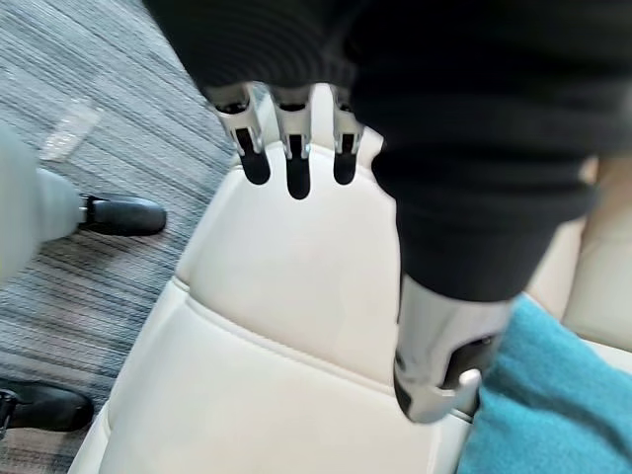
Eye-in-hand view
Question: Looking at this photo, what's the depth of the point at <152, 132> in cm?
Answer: 56.9 centimeters.

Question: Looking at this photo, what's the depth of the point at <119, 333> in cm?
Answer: 54.0 centimeters.

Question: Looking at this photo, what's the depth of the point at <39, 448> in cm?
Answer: 50.1 centimeters.

